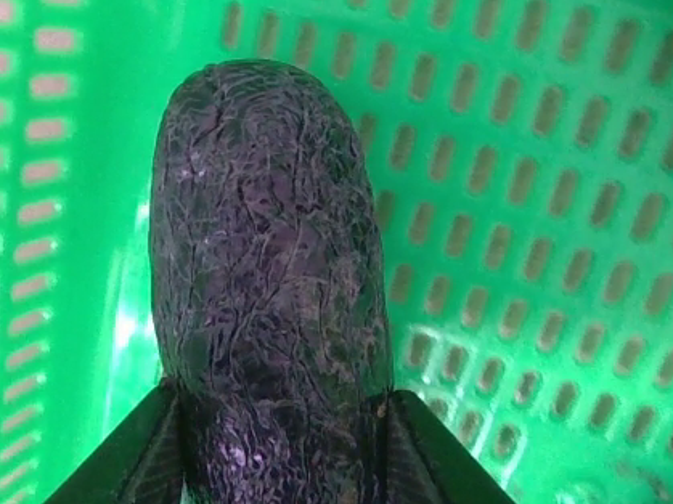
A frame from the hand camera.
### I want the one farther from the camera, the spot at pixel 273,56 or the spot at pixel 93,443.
Between the spot at pixel 273,56 and the spot at pixel 93,443, the object deeper in the scene is the spot at pixel 93,443.

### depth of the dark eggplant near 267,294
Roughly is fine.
The dark eggplant near 267,294 has a depth from the camera of 82 millimetres.

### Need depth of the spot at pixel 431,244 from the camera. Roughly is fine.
From where the picture was taken, the spot at pixel 431,244 is about 108 millimetres away.

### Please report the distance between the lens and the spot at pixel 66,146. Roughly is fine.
The camera sees the spot at pixel 66,146 at a depth of 100 millimetres.

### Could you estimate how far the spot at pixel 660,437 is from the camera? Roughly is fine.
The picture puts the spot at pixel 660,437 at a depth of 115 millimetres.

